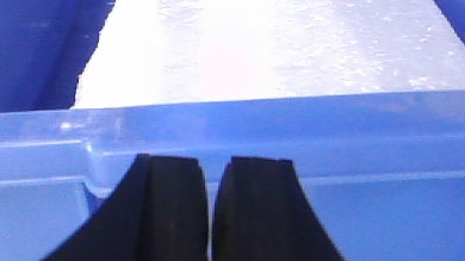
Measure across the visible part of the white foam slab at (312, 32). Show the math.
True span ≈ 23.7 cm
Edges: (98, 43), (450, 26)
Apparent span = √((450 − 98)² + (43 − 26)²) = 352 px
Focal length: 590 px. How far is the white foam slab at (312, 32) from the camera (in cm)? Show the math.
Depth = focal length × true span / apparent span = 590 × 23.7 / 352 = 39.7 cm
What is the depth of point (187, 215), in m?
0.096
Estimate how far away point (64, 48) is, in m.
0.528
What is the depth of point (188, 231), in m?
0.092
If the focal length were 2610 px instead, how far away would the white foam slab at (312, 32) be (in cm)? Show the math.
Depth = focal length × true span / apparent span = 2610 × 23.7 / 352 = 175.7 cm
